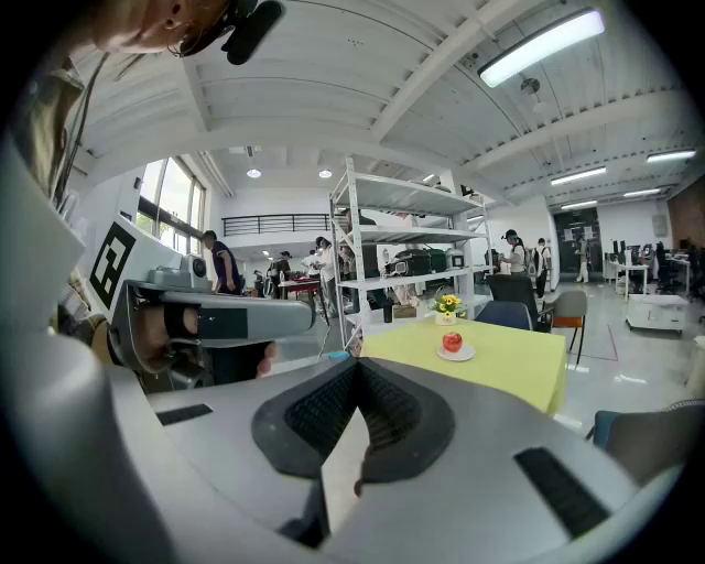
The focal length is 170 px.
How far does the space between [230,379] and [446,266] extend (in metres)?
1.936

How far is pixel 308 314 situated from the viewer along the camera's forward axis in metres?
0.119

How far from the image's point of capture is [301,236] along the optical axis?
6507 mm

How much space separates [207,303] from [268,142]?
227.1cm

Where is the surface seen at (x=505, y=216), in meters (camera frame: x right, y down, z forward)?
(4.827, -1.963, 4.206)

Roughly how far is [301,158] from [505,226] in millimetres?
7053

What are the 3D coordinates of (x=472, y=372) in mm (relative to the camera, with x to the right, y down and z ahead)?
(381, 320, 443)

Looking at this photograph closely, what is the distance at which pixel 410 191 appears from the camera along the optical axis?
146.1 cm

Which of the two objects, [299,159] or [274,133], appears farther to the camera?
[299,159]

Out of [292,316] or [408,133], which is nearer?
[292,316]

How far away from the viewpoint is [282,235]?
249.84 inches

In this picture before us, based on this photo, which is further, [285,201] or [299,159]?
[285,201]

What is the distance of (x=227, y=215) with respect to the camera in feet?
18.616

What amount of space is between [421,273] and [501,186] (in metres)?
4.130

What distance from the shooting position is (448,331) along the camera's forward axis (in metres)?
0.810

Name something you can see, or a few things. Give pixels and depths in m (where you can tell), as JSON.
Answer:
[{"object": "yellow-green clothed worktop", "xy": [507, 369]}, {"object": "small white plate", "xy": [457, 356], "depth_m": 0.548}]

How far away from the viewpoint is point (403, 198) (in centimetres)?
167.5

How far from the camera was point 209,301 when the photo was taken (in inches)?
3.21
